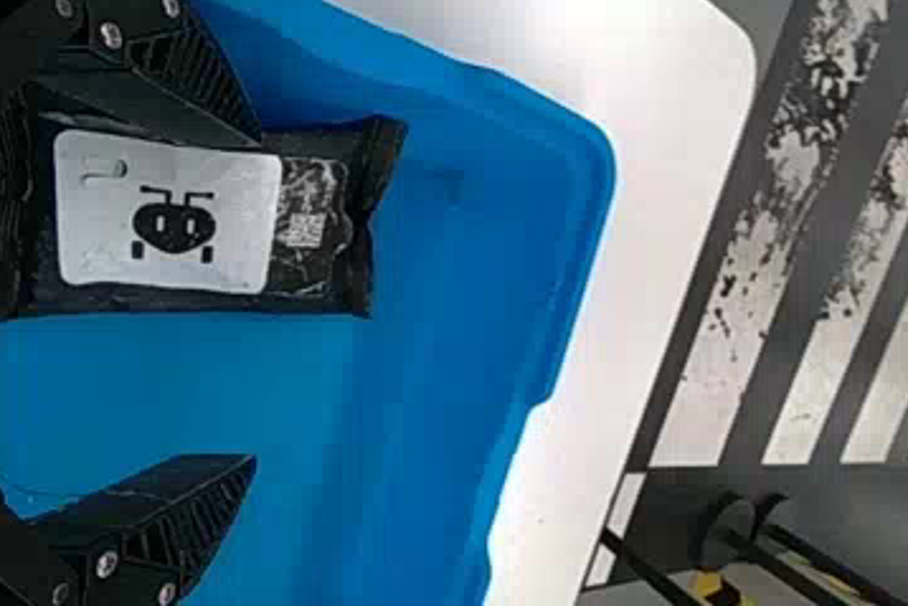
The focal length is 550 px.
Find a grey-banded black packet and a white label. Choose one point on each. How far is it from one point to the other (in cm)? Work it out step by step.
Grey-banded black packet: at (84, 247), depth ≈ 17.1 cm
White label: at (168, 206), depth ≈ 17.9 cm
Gap in the image plane ≈ 2.7 cm
Depth gap = 17.9 − 17.1 = 0.8 cm
Total distance = √(gap in the image plane² + depth gap²) = √(2.7² + 0.8²) = 2.8 cm
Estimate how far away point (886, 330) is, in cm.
244.6
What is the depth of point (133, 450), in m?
0.226
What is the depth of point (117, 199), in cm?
17.1
